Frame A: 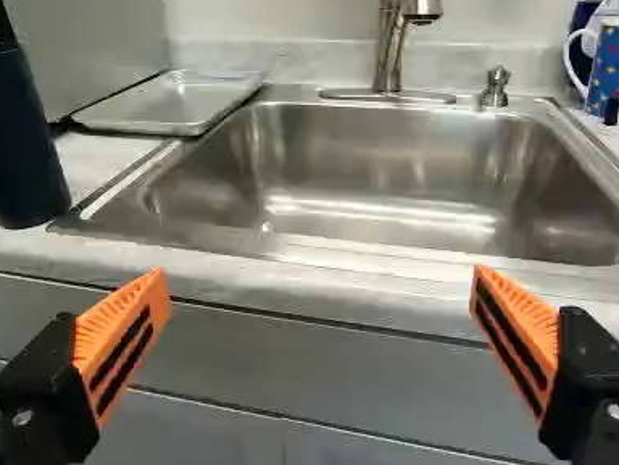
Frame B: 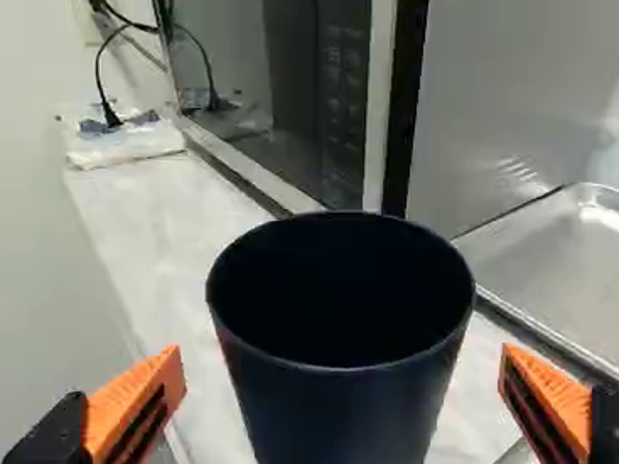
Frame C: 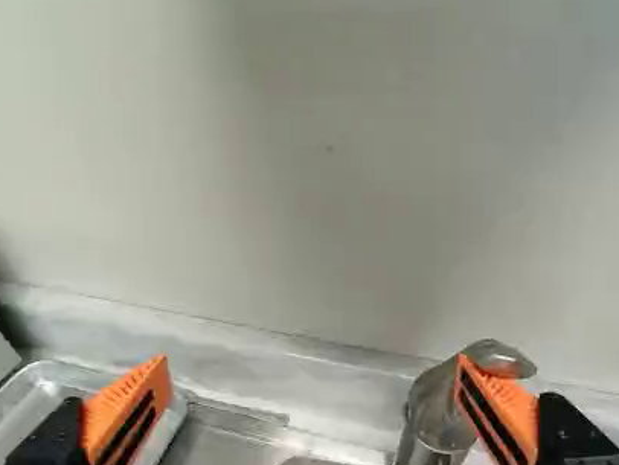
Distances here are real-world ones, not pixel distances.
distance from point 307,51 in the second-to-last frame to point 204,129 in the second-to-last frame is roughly 311 millimeters
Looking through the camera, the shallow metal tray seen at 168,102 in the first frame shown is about 717 millimeters away.
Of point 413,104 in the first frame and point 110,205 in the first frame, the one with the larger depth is point 413,104 in the first frame.
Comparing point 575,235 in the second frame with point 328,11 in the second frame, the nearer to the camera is point 328,11 in the second frame.
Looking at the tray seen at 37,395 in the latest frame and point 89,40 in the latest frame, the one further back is the tray seen at 37,395 in the latest frame.
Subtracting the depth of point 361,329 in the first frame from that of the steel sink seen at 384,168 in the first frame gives 396 millimeters.
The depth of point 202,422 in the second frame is 281 millimeters.
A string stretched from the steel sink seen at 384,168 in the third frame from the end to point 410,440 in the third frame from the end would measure 470 millimeters.
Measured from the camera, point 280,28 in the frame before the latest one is 367 millimeters away.
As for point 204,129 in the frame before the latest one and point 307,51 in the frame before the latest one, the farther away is point 204,129 in the frame before the latest one.
